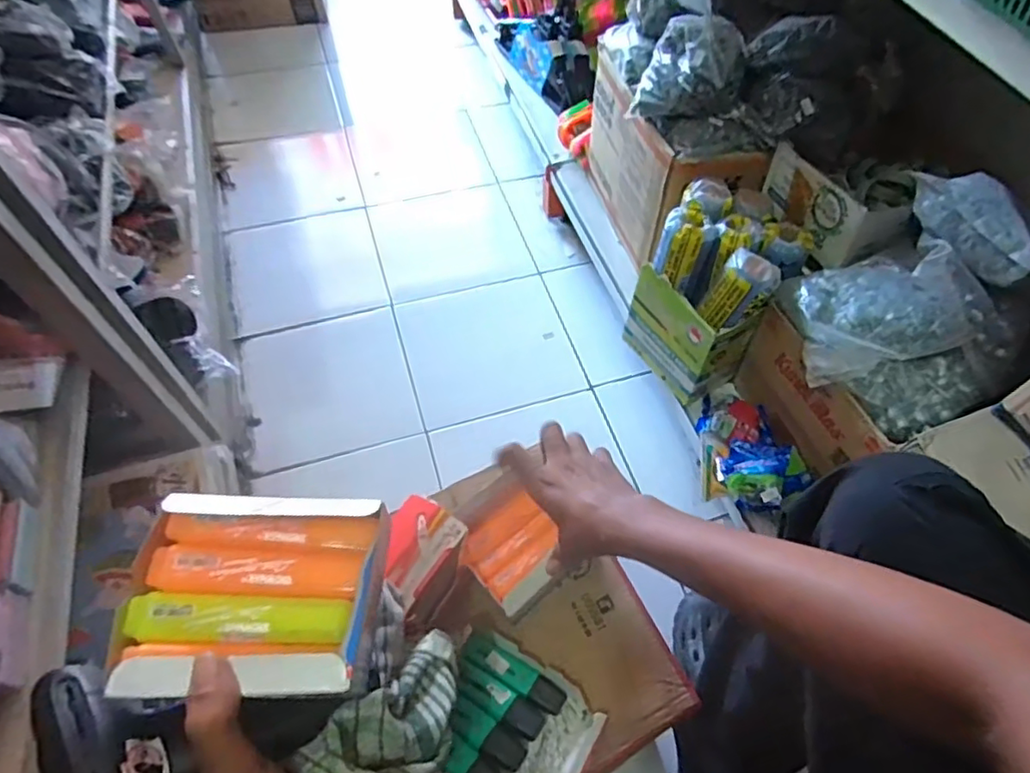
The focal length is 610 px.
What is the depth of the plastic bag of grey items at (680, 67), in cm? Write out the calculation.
Endpoints: (641, 74), (744, 74)
Real size ~ 14.5 cm
Size in pixels = 744 - 641 = 103 px
Depth = focal length * real size / size in pixels = 610 * 14.5 / 103 = 85.9 cm
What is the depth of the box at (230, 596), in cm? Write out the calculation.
Endpoints: (120, 607), (377, 607)
Real size ~ 13.7 cm
Size in pixels = 377 - 120 = 257 px
Depth = focal length * real size / size in pixels = 610 * 13.7 / 257 = 32.5 cm
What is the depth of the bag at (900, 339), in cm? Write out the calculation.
Endpoints: (806, 380), (1010, 313)
Real size ~ 26.1 cm
Size in pixels = sqrt((1010 - 806)**2 + (380 - 313)**2) = 215 px
Depth = focal length * real size / size in pixels = 610 * 26.1 / 215 = 74.1 cm
